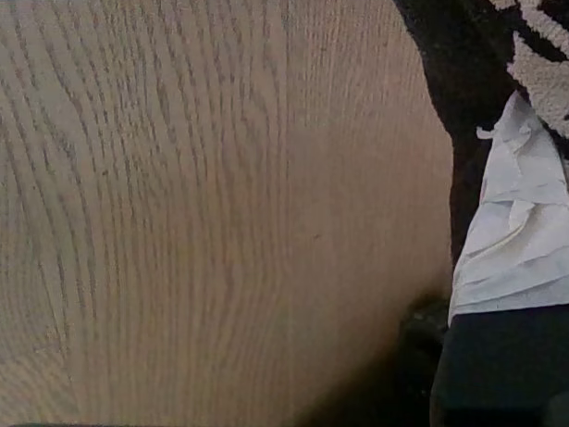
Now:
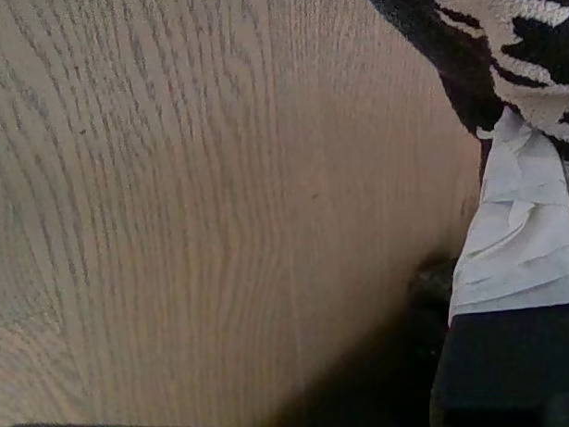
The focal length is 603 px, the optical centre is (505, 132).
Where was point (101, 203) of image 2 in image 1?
[115, 240]
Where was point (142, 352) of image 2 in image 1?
[140, 386]
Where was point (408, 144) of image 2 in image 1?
[408, 187]
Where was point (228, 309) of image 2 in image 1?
[227, 345]
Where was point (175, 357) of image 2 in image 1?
[172, 391]
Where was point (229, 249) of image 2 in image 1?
[233, 286]
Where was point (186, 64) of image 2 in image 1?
[206, 110]
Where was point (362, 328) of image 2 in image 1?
[353, 365]
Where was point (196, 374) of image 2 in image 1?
[191, 409]
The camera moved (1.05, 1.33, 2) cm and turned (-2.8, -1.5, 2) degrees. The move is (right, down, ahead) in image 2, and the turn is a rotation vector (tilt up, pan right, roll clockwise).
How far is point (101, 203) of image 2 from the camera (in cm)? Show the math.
Match in image 1: (115, 240)
Lens distortion: small
Corrected for the turn = (115, 240) rotated by (2.8, 1.5, -2) degrees = (143, 221)
Disparity in x = 143 − 101 = 42 px
Pixels from centre = 143 − 505 = -362 px
Depth = (focal length × move right − pixels from centre × move ahead) ÷ disparity = (603 × 1.05 − (-362) × 2) ÷ 42 = (633.15 − (-724)) ÷ 42 = 1357.15 ÷ 42 = 32.3 cm
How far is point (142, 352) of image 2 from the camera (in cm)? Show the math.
Match in image 1: (140, 386)
Lens distortion: small
Corrected for the turn = (140, 386) rotated by (2.8, 1.5, -2) degrees = (176, 360)
Disparity in x = 176 − 142 = 34 px
Pixels from centre = 176 − 505 = -329 px
Depth = (focal length × move right − pixels from centre × move ahead) ÷ disparity = (603 × 1.05 − (-329) × 2) ÷ 34 = (633.15 − (-658)) ÷ 34 = 1291.15 ÷ 34 = 38.0 cm
